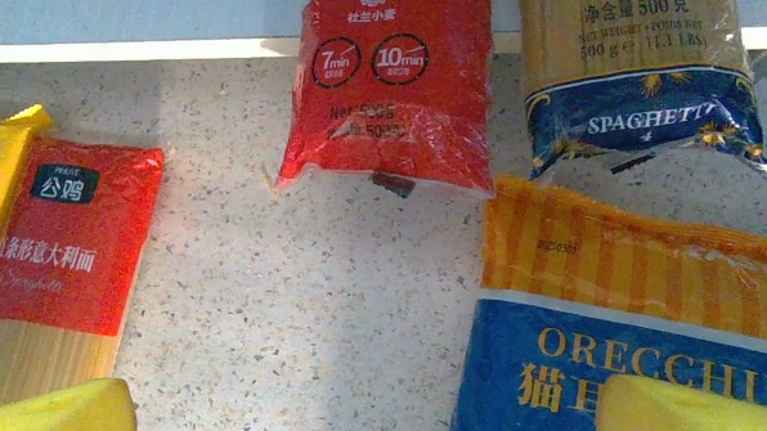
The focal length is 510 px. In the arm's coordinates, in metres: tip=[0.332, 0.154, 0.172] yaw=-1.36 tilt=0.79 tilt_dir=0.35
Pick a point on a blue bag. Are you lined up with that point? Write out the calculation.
Blue bag: at (561, 417)
Where the gripper would land if lowered vertically: (411, 391)
Error right in the image ~ 0.059 m
Error up in the image ~ -0.010 m
Image right, in the arm's axes = (cos(yaw), sin(yaw)) = (cos(-1.36), sin(-1.36)) = (0.209, -0.978)
Image up, in the arm's axes = (-sin(yaw), cos(yaw)) = (0.978, 0.209)
Move = error right * image right + error up * image up = 0.059 * (0.209, -0.978) + (-0.010) * (0.978, 0.209) = (0.003, -0.060) m
Target = tip + move = (0.332, 0.154) + (0.003, -0.060) = (0.335, 0.094) m
Distance to move = sqrt(0.003**2 + (-0.060)**2) = 0.060 m
Lined up (within 0.02 m)? 0.060 >= 0.02, so no
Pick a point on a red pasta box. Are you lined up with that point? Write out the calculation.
Red pasta box: at (393, 70)
Where the gripper would land if lowered vertically: (411, 391)
Error right in the image ~ 0.004 m
Error up in the image ~ 0.113 m
Image right, in the arm's axes = (cos(yaw), sin(yaw)) = (cos(-1.36), sin(-1.36)) = (0.209, -0.978)
Image up, in the arm's axes = (-sin(yaw), cos(yaw)) = (0.978, 0.209)
Move = error right * image right + error up * image up = 0.004 * (0.209, -0.978) + 0.113 * (0.978, 0.209) = (0.111, 0.020) m
Target = tip + move = (0.332, 0.154) + (0.111, 0.020) = (0.443, 0.174) m
Distance to move = sqrt(0.111**2 + 0.020**2) = 0.113 m
Lined up (within 0.02 m)? 0.113 >= 0.02, so no
